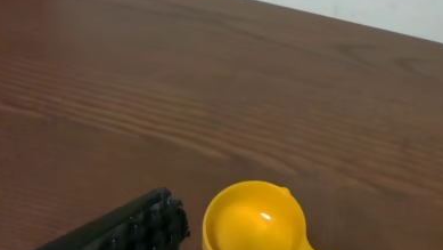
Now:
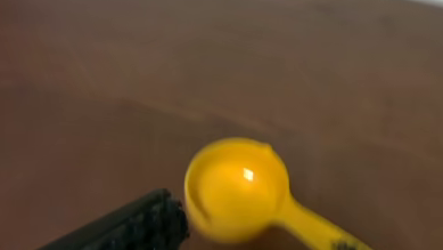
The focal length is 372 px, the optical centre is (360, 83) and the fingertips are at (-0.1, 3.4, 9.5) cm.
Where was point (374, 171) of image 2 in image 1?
[390, 217]
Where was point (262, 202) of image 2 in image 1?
[278, 248]
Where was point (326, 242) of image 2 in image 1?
out of view
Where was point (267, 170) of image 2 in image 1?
[284, 214]
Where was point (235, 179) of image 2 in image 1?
[252, 223]
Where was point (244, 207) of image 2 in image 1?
out of view
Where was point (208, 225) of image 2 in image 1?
out of view
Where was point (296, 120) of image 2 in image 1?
[313, 162]
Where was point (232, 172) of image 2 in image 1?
[250, 216]
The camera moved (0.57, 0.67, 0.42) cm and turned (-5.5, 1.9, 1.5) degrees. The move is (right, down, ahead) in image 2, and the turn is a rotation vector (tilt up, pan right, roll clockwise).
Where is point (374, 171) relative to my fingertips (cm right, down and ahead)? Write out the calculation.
In image 1: (390, 217)
Lens distortion: small
Corrected for the turn = (390, 217) rotated by (5.5, -1.9, -1.5) degrees = (380, 177)
Disparity in x = 380 - 374 = 6 px, too small to triangulate
Depth ~ 30.6 cm
Right of the camera = (x - centre x) * depth / focal length = (374 - 360) * 30.6 / 372 = 1.2 cm
Down from the camera = (y - centre y) * depth / focal length = (171 - 83) * 30.6 / 372 = 7.2 cm
Offset = (right, down, depth) - fingertips = (1.2, 7.2, 30.6) - (-0.1, 3.4, 9.5) = (1.3, 3.8, 21.1) cm
Between the fingers? no
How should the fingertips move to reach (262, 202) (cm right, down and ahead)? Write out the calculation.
In image 1: (278, 248)
Lens distortion: small
Corrected for the turn = (278, 248) rotated by (5.5, -1.9, -1.5) degrees = (272, 210)
Disparity in x = 272 - 262 = 10 px
Pixels from centre = 272 - 360 = -88 px
Depth = (focal length * move right - pixels from centre * move ahead) / disparity = (372 * 0.57 - (-88) * 0.42) / 10 = (212.04 - (-36.96)) / 10 = 249 / 10 = 24.9 cm
Right of the camera = (x - centre x) * depth / focal length = (262 - 360) * 24.9 / 372 = -6.6 cm
Down from the camera = (y - centre y) * depth / focal length = (202 - 83) * 24.9 / 372 = 8.0 cm
Offset = (right, down, depth) - fingertips = (-6.6, 8.0, 24.9) - (-0.1, 3.4, 9.5) = (-6.5, 4.6, 15.4) cm
Between the fingers? no
